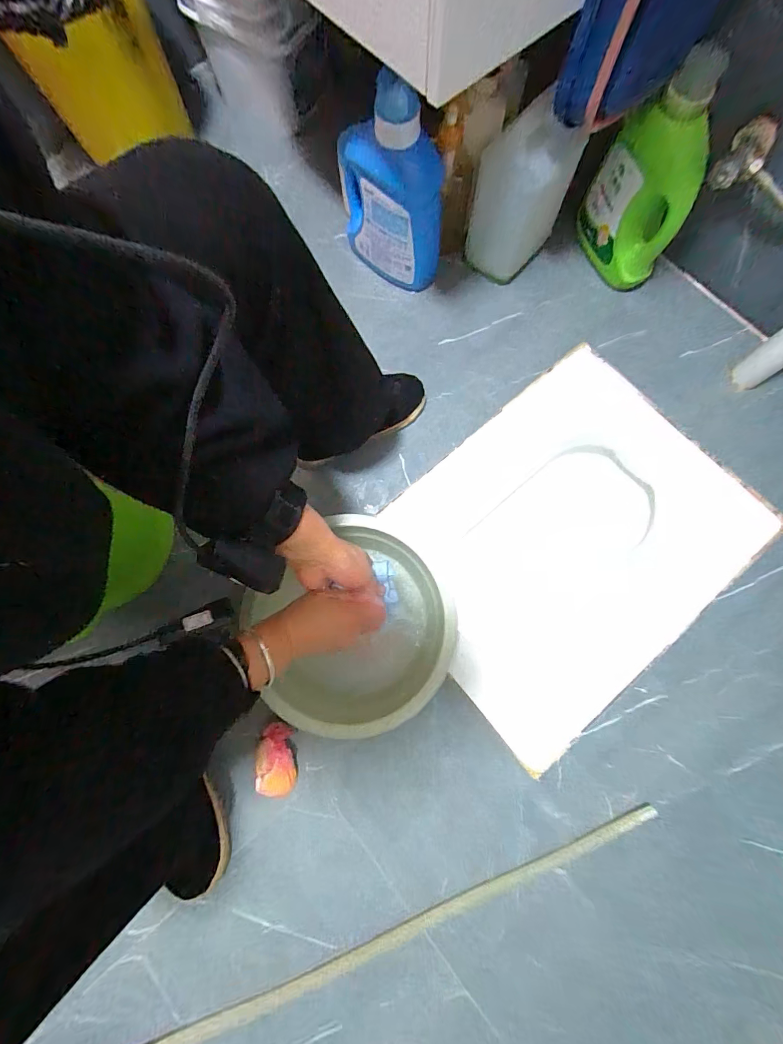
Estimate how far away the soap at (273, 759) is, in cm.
55.6
